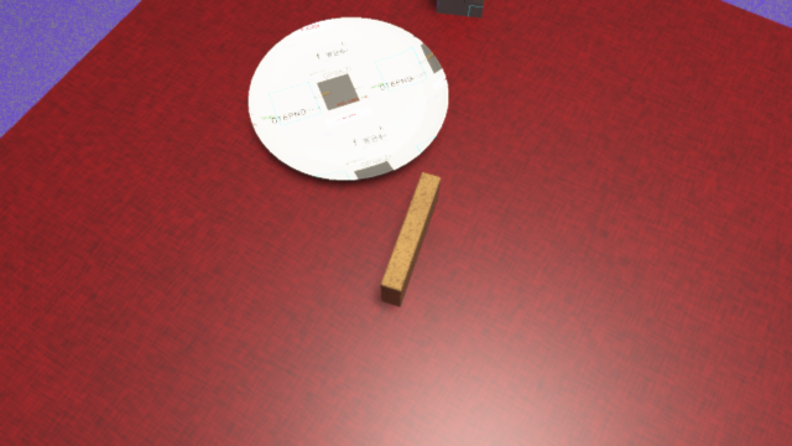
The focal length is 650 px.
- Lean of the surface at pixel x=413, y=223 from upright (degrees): 90°
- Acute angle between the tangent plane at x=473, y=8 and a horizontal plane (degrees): 90°
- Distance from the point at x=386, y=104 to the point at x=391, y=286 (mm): 178 mm
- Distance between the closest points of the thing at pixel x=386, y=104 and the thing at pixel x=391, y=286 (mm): 24 mm
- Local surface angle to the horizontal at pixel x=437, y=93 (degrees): 27°
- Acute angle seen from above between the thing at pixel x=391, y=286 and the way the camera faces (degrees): 19°
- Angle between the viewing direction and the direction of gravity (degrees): 26°
